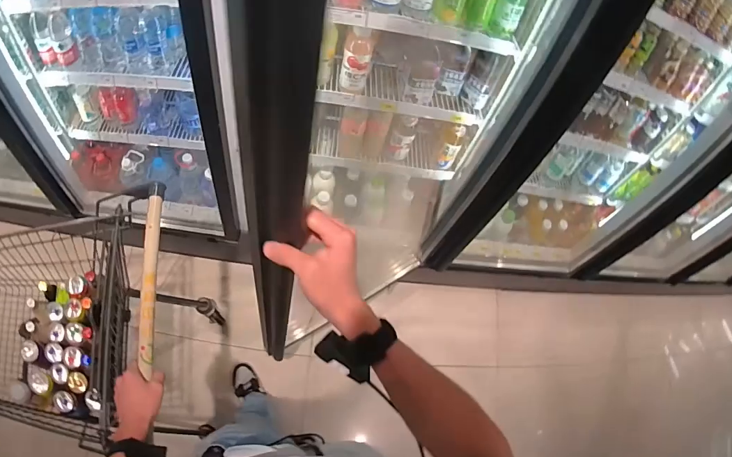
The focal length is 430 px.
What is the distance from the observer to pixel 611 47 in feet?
1.927

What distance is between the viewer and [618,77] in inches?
33.88

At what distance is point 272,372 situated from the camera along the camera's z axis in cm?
148.4

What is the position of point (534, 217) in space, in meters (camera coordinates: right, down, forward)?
(0.609, -0.030, 1.460)

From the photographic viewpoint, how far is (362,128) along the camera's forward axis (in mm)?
1152

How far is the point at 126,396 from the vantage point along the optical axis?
0.523 m

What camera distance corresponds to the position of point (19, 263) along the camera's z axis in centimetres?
82.4

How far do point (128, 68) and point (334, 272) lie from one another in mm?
890

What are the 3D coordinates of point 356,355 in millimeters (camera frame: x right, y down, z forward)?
(-7, 142, 465)

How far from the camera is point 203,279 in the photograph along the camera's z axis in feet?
5.082

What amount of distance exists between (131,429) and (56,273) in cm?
66.8

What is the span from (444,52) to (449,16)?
0.169 metres

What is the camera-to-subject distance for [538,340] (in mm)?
1675

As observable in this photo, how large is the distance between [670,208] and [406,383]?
121.6cm

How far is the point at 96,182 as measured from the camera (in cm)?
118.7

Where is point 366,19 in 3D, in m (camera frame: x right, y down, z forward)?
(0.014, -0.417, 0.787)
